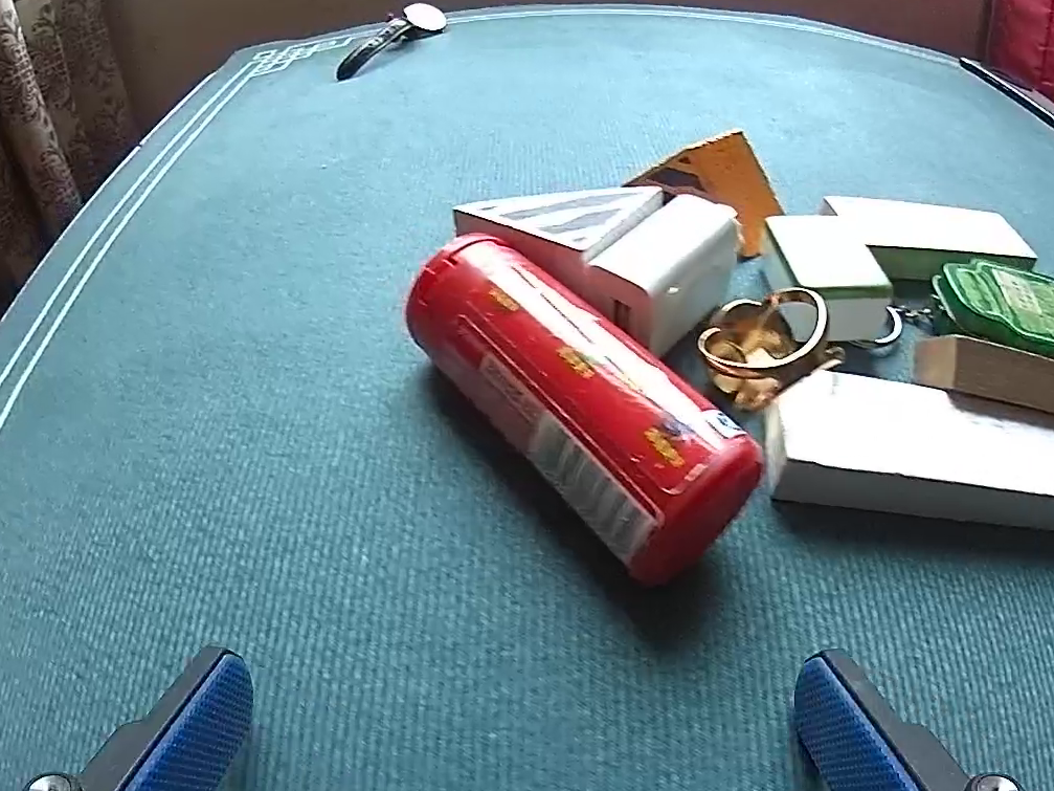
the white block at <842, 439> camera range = 0.128 metres
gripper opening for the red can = 0.031 metres
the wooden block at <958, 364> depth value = 0.131 metres
